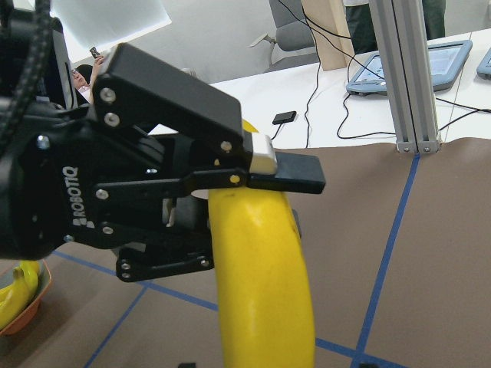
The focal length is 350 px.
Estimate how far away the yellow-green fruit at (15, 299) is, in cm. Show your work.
Real size: about 4.0 cm
Edges: (6, 296), (26, 304)
Size in the image = sqrt((26 - 6)^2 + (304 - 296)^2) = 22 px
Distance = focal length * real size / size in the image = 350 * 4.0 / 22 = 63.6 cm
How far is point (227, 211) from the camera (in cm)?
17.3
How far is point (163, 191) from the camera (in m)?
0.18
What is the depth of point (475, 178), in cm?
53.4
